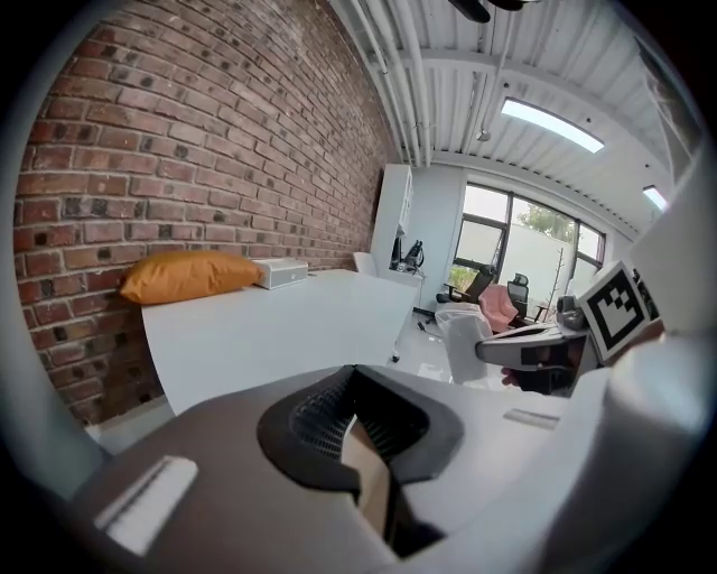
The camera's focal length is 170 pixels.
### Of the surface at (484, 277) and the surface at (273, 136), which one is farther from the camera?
The surface at (484, 277)

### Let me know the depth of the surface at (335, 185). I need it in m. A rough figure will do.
1.0 m

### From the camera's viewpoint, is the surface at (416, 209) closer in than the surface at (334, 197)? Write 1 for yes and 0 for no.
0

